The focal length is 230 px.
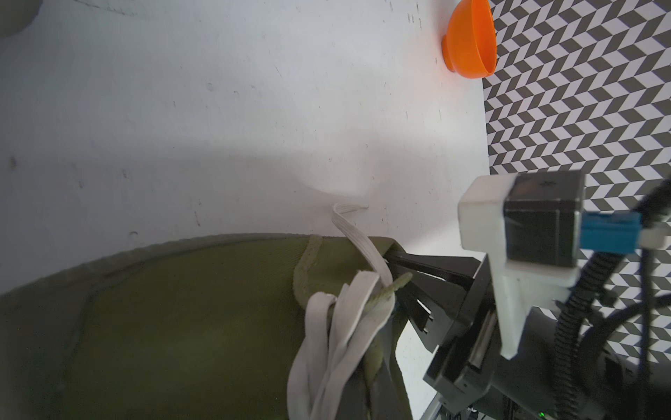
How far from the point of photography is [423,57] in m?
0.362

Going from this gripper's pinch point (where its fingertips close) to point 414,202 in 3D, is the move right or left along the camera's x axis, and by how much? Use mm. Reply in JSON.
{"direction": "right", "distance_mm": 96}

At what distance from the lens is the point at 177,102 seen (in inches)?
5.61

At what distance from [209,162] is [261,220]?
50 millimetres

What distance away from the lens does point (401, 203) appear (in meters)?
0.311

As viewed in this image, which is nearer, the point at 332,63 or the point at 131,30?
the point at 131,30

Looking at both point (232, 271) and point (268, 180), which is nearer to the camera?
point (232, 271)

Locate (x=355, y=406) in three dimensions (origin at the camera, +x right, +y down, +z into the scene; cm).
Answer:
(0.2, 4.8, 6.3)

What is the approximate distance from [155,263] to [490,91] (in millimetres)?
695

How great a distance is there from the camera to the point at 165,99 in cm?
13.8

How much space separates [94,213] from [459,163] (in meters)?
0.489

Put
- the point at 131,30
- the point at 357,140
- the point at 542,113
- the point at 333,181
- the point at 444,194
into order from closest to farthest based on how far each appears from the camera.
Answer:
the point at 131,30 < the point at 333,181 < the point at 357,140 < the point at 444,194 < the point at 542,113

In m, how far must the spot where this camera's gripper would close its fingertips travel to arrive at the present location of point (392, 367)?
0.033

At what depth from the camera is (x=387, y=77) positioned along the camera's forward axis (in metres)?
0.297

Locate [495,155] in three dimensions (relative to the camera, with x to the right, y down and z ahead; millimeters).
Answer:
(367, -145, 580)

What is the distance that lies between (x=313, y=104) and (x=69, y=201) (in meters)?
0.170

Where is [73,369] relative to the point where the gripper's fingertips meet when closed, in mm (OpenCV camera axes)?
(-115, 9, 3)

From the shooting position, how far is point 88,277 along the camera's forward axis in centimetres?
11.2

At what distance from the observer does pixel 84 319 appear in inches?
4.06

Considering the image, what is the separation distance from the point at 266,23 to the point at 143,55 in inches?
3.68

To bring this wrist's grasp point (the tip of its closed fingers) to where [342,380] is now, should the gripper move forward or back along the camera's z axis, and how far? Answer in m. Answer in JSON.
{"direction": "back", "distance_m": 0.024}

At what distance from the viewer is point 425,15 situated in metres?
0.368

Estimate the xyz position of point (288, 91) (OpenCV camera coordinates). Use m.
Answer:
(-0.049, -0.099, 0.196)

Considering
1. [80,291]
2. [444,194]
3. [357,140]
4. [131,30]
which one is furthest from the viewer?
[444,194]

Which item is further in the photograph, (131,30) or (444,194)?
(444,194)

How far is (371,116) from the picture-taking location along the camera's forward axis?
0.272 meters

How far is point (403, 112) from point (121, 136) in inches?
11.62
